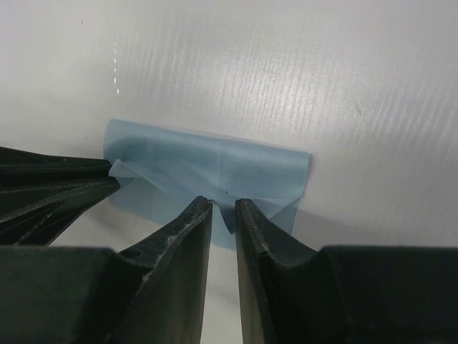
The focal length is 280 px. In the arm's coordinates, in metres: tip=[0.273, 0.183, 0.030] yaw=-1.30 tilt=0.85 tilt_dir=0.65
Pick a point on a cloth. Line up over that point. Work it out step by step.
Cloth: at (215, 169)
Spot straight below the gripper: (237, 197)
Error right in the image ≈ -0.014 m
Error up in the image ≈ 0.016 m
Image right, in the arm's axes = (cos(yaw), sin(yaw)) = (cos(-1.30), sin(-1.30)) = (0.267, -0.964)
Image up, in the arm's axes = (-sin(yaw), cos(yaw)) = (0.964, 0.267)
Move = error right * image right + error up * image up = -0.014 * (0.267, -0.964) + 0.016 * (0.964, 0.267) = (0.012, 0.018) m
Goal = tip + move = (0.273, 0.183) + (0.012, 0.018) = (0.285, 0.201) m
Length of the move = sqrt(0.012^2 + 0.018^2) = 0.022 m
Lined up before moving (within 0.02 m)? 0.022 >= 0.02, so no
